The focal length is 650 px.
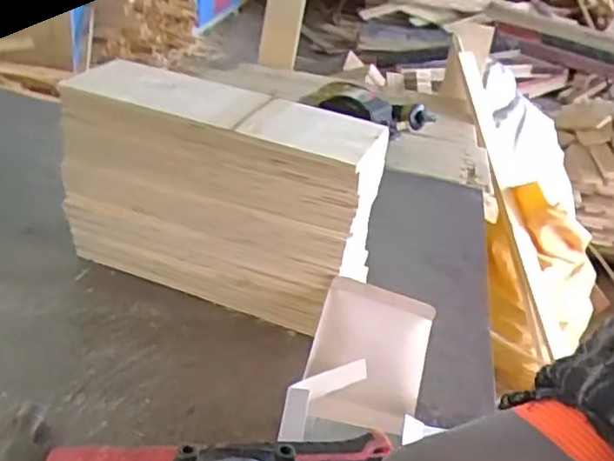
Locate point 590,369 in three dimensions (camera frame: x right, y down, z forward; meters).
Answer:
(0.111, 0.055, 0.256)

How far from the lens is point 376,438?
539 millimetres

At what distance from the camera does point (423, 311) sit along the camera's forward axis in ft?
2.348

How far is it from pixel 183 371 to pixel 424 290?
34.2cm

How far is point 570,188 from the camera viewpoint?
2227 millimetres

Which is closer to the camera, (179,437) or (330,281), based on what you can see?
(179,437)

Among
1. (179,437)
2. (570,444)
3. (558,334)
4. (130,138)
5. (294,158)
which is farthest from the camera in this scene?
(558,334)

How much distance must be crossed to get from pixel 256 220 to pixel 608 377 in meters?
0.504

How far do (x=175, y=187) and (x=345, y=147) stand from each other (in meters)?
0.207

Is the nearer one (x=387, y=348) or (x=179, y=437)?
(x=179, y=437)

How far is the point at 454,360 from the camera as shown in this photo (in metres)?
0.756

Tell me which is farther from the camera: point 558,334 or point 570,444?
point 558,334

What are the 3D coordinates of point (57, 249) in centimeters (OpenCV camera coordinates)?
(-32.7, 2.5, 85.5)

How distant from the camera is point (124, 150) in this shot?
28.89 inches

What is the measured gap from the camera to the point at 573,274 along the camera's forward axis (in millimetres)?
1626

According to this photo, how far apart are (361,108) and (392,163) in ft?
0.404

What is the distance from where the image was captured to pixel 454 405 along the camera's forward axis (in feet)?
2.285

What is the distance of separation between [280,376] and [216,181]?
0.221 metres

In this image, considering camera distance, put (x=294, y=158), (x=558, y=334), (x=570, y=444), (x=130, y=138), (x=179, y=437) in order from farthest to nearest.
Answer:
(x=558, y=334)
(x=130, y=138)
(x=294, y=158)
(x=179, y=437)
(x=570, y=444)

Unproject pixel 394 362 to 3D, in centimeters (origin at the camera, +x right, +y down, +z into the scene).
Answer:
(9.2, 13.9, 68.6)

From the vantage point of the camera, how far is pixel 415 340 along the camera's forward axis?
0.707 m

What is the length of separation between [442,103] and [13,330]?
1134 mm

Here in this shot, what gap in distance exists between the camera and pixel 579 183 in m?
2.298
